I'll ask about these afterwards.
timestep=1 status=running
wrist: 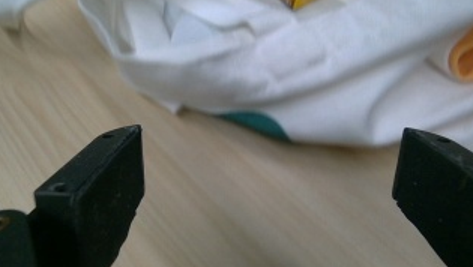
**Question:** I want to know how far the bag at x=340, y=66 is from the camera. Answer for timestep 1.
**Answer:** Roughly 15.3 centimetres.

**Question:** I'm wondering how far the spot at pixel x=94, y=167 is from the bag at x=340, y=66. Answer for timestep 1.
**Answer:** Roughly 12.0 centimetres.

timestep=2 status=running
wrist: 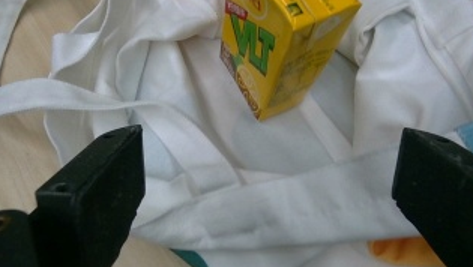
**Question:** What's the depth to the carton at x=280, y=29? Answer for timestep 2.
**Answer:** Roughly 15.6 centimetres.

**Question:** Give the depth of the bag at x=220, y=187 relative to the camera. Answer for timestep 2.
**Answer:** Roughly 18.4 centimetres.

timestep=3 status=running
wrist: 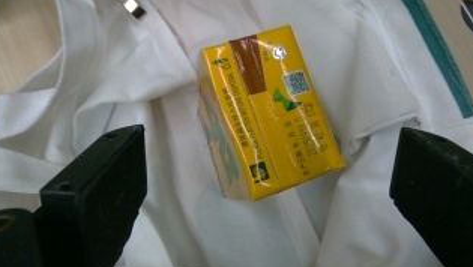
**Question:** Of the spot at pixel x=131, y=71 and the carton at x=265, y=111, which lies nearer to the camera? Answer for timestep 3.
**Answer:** The carton at x=265, y=111.

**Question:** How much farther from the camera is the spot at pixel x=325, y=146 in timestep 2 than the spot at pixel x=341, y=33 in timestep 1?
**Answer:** 8.6 centimetres.

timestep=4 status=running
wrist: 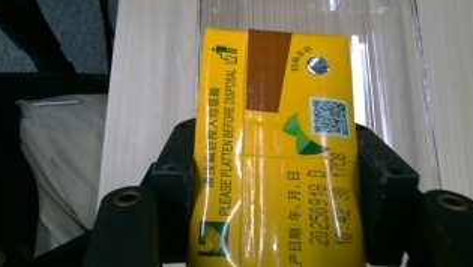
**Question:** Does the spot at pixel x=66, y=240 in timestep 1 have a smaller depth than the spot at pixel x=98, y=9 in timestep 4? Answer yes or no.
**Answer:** Yes.

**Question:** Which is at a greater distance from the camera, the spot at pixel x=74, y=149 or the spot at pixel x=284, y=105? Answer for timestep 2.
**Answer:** The spot at pixel x=284, y=105.

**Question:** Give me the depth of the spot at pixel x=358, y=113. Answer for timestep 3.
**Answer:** Roughly 19.0 centimetres.

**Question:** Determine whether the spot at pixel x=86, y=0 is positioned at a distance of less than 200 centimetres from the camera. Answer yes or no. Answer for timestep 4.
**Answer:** Yes.

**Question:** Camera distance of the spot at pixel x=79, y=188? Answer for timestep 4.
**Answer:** Roughly 35.9 centimetres.

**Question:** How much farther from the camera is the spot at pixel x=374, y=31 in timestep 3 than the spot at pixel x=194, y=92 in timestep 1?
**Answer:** 4.1 centimetres.

